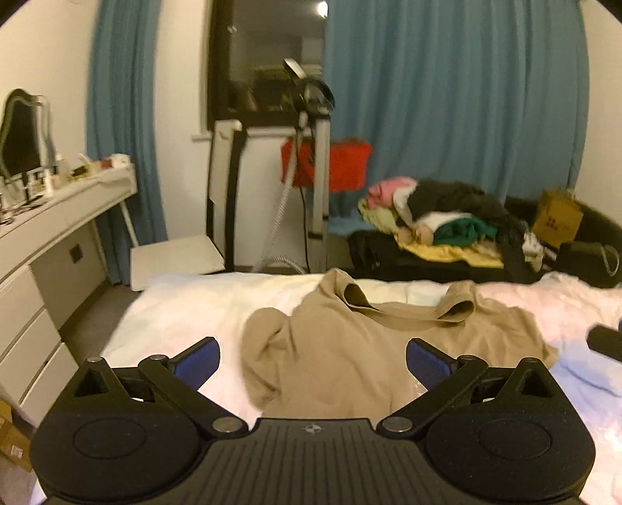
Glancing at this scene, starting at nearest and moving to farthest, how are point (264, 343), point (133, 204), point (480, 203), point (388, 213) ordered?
point (264, 343), point (480, 203), point (388, 213), point (133, 204)

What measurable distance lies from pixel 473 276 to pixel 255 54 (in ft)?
5.078

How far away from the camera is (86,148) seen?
1185 millimetres

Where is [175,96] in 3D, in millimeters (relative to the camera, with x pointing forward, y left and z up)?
(1230, 752, 951)

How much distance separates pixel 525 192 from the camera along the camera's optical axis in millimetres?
1360

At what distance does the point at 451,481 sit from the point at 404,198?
1164mm

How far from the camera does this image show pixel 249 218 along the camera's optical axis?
154.5 cm

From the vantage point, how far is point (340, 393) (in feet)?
0.990

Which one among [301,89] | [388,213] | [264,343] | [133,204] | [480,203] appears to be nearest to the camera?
[264,343]

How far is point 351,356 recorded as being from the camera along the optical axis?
0.345 m

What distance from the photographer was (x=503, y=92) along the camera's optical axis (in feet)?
3.597

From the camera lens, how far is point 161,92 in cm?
120.6

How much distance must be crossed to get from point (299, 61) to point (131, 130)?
3.262ft

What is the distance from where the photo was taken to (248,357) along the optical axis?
329mm

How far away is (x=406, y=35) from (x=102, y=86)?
162.8 cm

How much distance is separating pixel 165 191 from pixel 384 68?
1.357 m

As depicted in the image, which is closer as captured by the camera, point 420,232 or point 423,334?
point 423,334

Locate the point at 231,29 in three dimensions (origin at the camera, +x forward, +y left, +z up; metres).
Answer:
(1.150, 0.465, 1.360)

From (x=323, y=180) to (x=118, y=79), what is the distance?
134.2 cm

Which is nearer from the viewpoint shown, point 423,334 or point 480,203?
point 423,334

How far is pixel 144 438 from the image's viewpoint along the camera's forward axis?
0.048m

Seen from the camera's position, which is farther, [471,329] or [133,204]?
[133,204]

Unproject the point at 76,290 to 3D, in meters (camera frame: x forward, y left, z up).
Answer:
(1.266, 1.388, -0.105)
